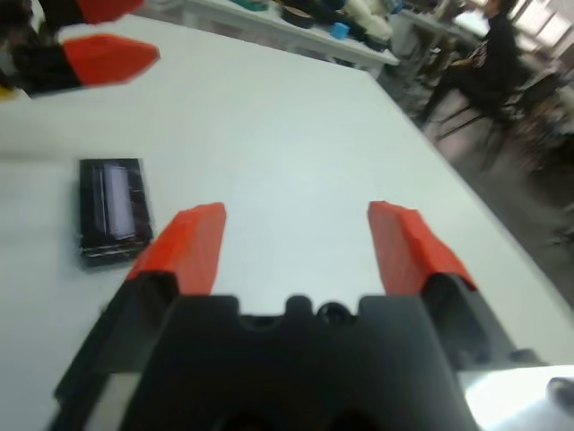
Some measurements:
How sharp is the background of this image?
The background is blurry, with little fine detail visible.
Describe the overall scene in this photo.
A black gripper with two orange-red fingertips hovers over a white table, with a small dark rectangular object lying to the left. Part of another red-tipped gripper reaches in from the upper left. In the blurry background are more cluttered surfaces and a person in dark clothes on a chair.
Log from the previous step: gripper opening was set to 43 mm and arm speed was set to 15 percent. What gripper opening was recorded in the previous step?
The gripper opening was set to 43 mm.
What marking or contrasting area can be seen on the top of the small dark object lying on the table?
A pale grey rectangular strip
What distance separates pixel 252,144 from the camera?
395 mm.
